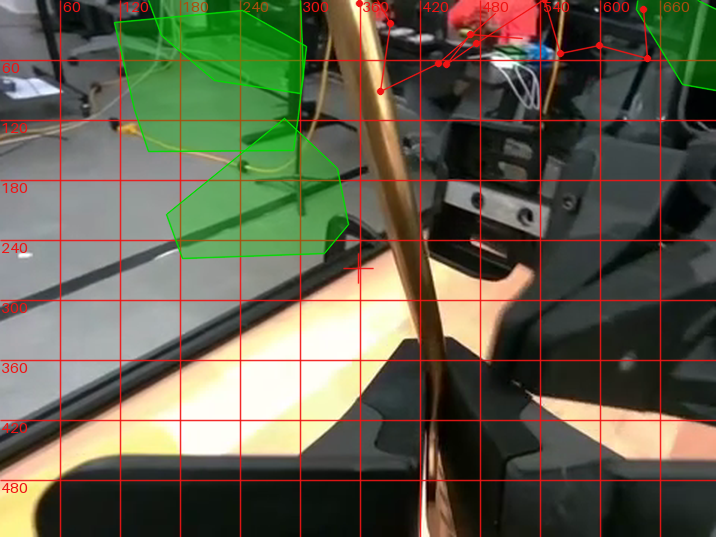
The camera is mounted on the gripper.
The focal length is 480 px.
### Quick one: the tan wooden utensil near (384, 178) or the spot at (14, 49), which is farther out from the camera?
The spot at (14, 49)

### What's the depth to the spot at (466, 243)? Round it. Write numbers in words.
Nineteen centimetres

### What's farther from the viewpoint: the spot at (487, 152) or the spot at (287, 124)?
The spot at (287, 124)

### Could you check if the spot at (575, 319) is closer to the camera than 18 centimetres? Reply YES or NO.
YES

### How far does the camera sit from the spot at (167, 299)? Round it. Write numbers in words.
One hundred eighty centimetres

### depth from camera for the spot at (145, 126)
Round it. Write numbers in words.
Three hundred nine centimetres

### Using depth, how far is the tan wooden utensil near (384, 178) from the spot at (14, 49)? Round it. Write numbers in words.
Four hundred eighteen centimetres

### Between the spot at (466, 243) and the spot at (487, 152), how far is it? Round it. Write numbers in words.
Four centimetres

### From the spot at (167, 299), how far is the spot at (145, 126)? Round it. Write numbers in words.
One hundred seventy-five centimetres

